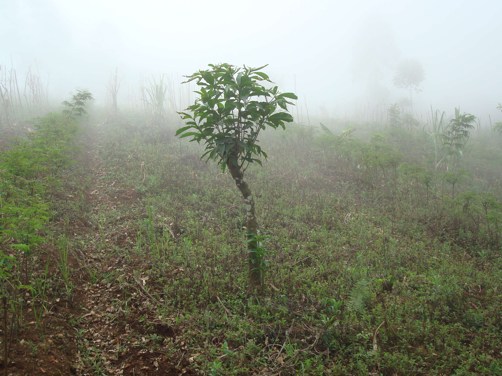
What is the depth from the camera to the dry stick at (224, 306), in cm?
327.1
